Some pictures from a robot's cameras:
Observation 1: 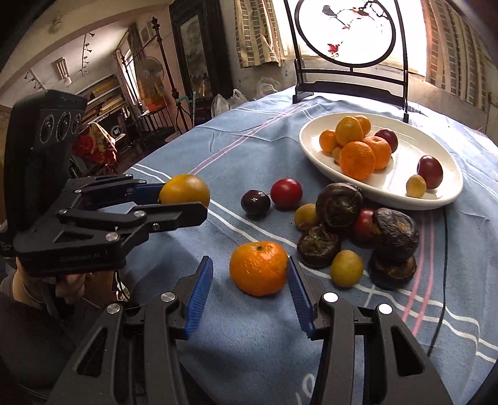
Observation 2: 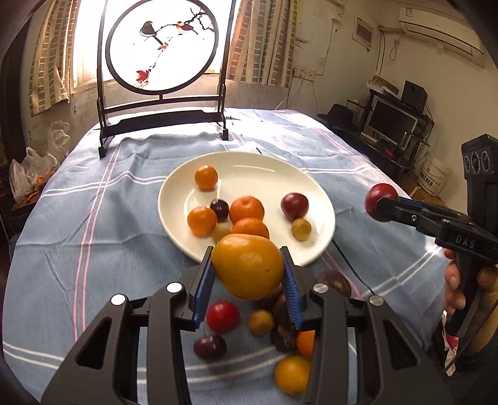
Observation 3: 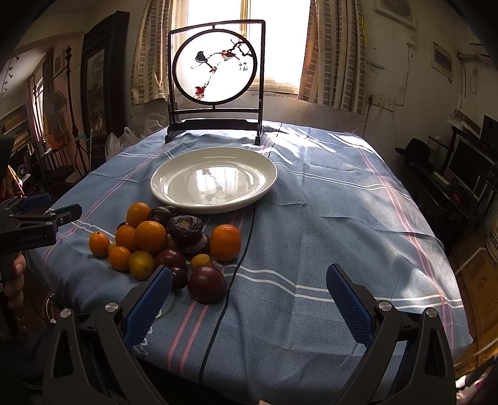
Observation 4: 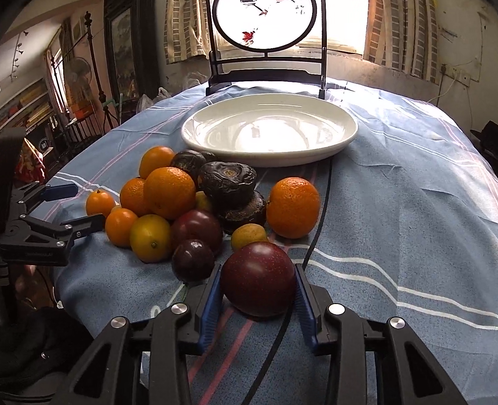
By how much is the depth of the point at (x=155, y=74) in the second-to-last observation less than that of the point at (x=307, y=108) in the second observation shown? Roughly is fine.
12 inches
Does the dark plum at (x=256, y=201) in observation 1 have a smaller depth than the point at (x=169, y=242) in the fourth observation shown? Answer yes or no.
no
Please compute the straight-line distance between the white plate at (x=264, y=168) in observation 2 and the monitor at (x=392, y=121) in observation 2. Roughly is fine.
59 inches
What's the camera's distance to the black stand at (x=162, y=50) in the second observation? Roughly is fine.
13 inches
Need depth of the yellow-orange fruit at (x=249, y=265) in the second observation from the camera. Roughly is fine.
4 inches
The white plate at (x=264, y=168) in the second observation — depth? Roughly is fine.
14 inches
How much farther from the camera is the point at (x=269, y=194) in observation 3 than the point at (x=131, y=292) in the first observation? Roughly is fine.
9 inches
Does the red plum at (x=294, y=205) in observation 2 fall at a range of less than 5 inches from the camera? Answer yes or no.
no
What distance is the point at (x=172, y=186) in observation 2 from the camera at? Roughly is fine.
11 inches
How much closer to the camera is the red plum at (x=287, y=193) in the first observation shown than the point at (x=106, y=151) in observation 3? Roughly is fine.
36 inches
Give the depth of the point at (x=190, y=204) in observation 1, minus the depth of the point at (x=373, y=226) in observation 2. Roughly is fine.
-6 inches
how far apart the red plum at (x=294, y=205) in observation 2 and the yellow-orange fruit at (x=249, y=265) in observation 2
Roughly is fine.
7 inches
